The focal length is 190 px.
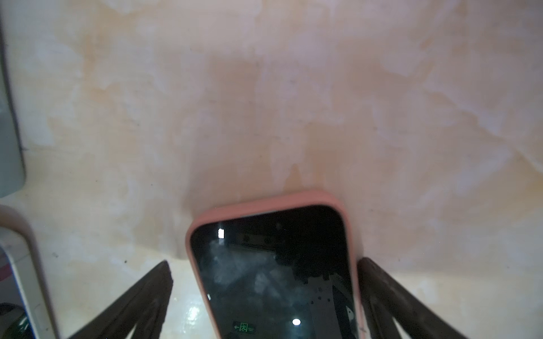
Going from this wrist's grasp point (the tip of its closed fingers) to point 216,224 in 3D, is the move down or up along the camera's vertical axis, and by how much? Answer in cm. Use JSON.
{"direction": "up", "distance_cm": 2.4}

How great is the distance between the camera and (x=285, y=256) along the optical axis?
0.089m

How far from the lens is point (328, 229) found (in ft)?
0.272

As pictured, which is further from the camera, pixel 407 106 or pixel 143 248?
pixel 143 248

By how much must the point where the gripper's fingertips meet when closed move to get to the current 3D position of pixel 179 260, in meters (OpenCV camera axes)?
(-0.045, 0.001, 0.010)

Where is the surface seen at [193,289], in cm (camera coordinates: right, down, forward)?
(-4.0, 6.9, 10.9)

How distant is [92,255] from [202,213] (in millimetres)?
72

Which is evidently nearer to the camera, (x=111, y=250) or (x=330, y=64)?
(x=330, y=64)

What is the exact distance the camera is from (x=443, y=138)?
0.264 ft

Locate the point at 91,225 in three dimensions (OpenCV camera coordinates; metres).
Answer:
(-0.093, 0.033, 0.103)

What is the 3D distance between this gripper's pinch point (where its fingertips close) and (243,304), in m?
0.021

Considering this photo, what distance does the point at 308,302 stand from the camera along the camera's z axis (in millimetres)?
94

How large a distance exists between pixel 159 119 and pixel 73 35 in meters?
0.046

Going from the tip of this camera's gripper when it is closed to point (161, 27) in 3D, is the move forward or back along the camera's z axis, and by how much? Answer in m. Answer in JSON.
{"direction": "back", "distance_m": 0.017}

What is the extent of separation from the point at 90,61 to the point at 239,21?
67 mm

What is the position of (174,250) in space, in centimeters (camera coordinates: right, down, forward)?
(-4.8, 4.5, 10.3)

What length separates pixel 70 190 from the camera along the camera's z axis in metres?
0.098

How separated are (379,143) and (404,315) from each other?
0.059 metres

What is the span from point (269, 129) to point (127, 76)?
0.214ft

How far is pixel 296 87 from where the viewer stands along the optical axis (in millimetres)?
80

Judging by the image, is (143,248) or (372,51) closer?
(372,51)

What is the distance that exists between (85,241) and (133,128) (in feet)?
0.230

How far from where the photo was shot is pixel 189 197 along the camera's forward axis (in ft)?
0.312

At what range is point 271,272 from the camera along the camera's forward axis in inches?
3.62

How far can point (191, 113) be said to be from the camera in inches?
3.34
